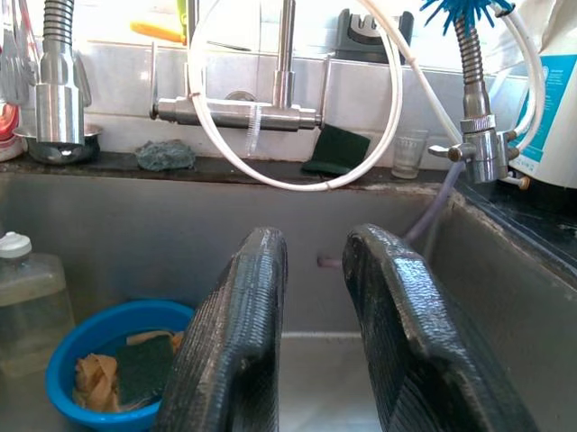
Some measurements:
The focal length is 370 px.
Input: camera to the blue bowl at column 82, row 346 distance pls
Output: 40 centimeters
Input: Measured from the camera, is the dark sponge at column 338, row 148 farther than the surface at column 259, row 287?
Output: yep
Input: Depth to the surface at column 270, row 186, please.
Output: 41 centimeters
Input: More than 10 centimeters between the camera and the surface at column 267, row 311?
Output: nope
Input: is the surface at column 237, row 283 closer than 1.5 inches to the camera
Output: nope
